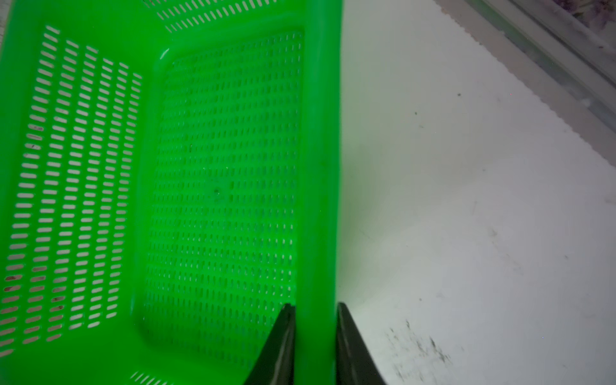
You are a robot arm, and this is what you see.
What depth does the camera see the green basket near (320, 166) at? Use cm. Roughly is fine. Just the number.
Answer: 7
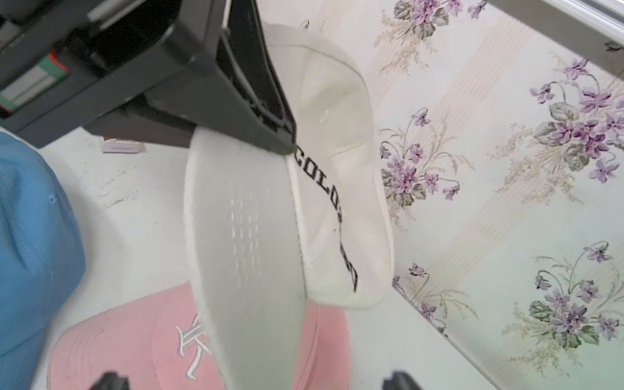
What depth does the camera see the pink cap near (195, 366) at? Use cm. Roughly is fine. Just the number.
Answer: 33
